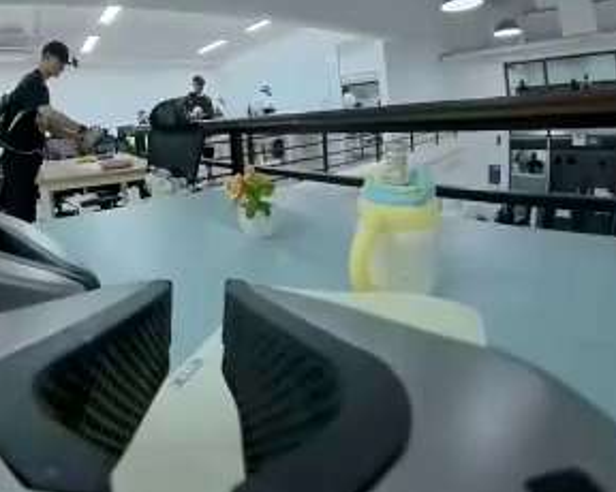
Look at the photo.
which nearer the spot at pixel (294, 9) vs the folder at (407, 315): folder at (407, 315)
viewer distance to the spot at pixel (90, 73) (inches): 157
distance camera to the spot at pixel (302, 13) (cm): 314
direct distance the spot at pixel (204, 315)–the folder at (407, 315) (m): 0.25
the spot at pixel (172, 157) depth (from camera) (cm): 144
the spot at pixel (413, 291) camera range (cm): 47
